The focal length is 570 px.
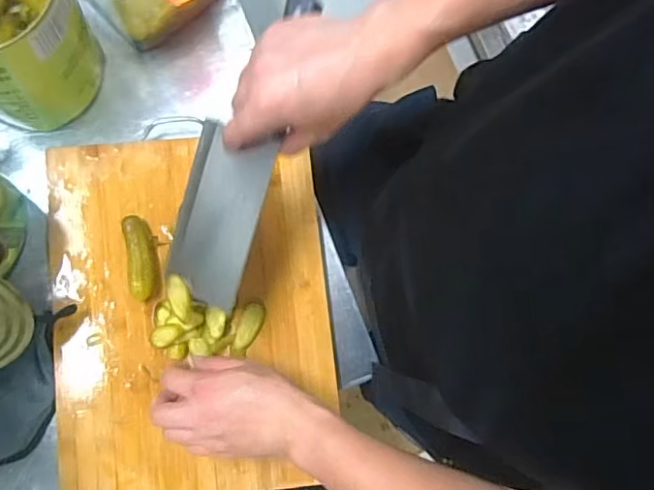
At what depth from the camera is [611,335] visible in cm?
29.3

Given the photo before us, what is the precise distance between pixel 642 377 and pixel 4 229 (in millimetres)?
580

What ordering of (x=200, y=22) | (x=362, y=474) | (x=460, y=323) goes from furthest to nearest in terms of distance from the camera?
(x=200, y=22)
(x=362, y=474)
(x=460, y=323)

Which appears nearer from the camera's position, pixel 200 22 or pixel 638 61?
pixel 638 61

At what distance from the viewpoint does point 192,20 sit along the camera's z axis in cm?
67.7

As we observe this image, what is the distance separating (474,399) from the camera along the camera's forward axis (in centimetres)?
38.5

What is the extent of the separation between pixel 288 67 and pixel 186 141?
24.2cm

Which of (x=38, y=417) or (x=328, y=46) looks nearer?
(x=328, y=46)

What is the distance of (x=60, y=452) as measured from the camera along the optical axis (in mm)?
560

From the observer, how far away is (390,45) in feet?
1.416

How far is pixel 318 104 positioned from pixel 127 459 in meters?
0.409

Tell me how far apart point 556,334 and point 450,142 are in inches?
6.97

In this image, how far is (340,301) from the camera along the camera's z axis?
0.668 m

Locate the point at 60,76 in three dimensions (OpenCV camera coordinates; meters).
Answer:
(-0.275, -0.174, 0.570)

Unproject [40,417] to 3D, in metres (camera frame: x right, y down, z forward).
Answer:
(-0.298, 0.179, 0.560)

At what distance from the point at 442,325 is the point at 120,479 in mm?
383

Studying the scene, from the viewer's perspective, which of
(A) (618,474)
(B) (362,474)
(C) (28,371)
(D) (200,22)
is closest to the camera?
(A) (618,474)

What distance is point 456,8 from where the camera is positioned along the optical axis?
422 mm

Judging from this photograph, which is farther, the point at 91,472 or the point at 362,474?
the point at 91,472

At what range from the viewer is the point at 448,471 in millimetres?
447

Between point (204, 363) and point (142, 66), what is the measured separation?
0.373 metres

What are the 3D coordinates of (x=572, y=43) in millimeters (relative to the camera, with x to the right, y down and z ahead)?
(136, -113, 339)

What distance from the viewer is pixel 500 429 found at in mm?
358
